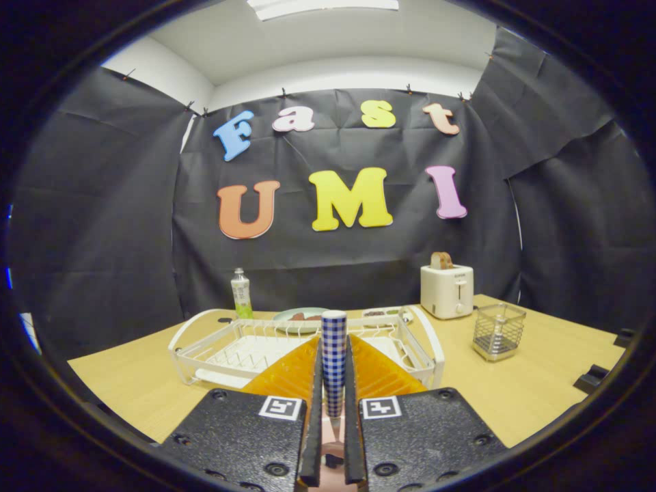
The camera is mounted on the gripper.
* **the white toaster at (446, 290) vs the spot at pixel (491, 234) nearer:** the white toaster at (446, 290)
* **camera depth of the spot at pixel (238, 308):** 25.6 in
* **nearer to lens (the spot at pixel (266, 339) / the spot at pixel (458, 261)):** the spot at pixel (266, 339)
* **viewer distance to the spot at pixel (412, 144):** 37.4 in
